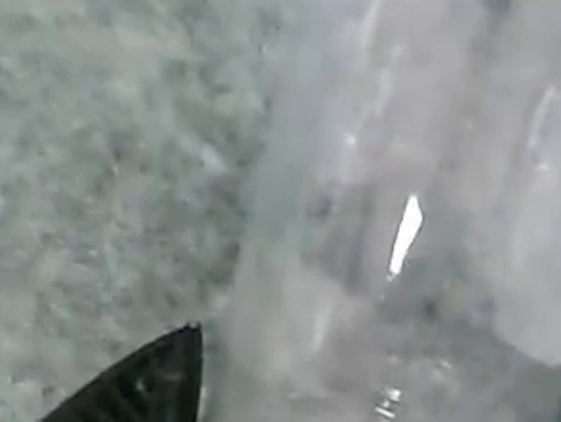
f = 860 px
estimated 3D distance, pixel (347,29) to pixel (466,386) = 5.5cm
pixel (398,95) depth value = 11.9cm
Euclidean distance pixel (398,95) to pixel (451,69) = 0.8cm
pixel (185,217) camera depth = 12.3cm
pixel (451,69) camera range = 11.8cm
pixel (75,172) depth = 12.1cm
